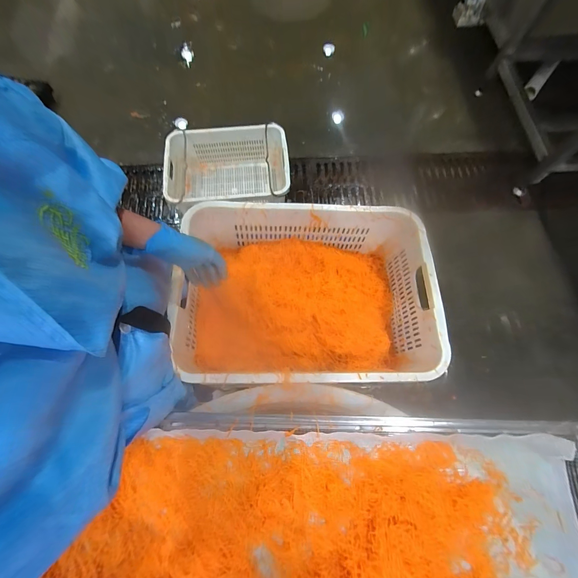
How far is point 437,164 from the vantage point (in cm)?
182.7

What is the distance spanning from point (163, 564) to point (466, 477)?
552 millimetres

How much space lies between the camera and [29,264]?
0.21m

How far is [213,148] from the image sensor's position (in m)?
1.61

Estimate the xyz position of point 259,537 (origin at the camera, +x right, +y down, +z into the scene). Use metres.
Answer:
(-0.052, 0.435, 0.503)

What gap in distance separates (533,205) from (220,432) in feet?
6.51

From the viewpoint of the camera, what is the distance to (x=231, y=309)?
0.75 m

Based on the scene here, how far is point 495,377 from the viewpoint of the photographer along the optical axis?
4.342 feet

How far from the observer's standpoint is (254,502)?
50.9 cm

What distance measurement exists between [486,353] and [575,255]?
33.43 inches

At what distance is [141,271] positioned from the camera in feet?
1.59

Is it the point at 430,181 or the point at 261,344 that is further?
the point at 430,181

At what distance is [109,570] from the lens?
0.49m

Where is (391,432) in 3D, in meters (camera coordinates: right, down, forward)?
(0.185, 0.257, 0.517)

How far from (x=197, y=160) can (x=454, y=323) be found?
1622 millimetres

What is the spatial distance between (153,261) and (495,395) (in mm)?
1507

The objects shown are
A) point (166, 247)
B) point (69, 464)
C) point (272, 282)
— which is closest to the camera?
point (69, 464)

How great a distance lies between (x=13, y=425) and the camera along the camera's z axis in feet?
0.64

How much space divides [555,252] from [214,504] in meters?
2.03

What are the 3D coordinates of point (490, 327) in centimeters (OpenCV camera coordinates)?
(93.5, 17.9, 133.6)

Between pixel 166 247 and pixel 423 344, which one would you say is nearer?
pixel 166 247

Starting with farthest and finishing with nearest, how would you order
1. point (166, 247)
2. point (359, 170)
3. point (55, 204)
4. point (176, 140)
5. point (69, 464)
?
point (359, 170) → point (176, 140) → point (166, 247) → point (55, 204) → point (69, 464)

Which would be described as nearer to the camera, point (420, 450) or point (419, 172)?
point (420, 450)
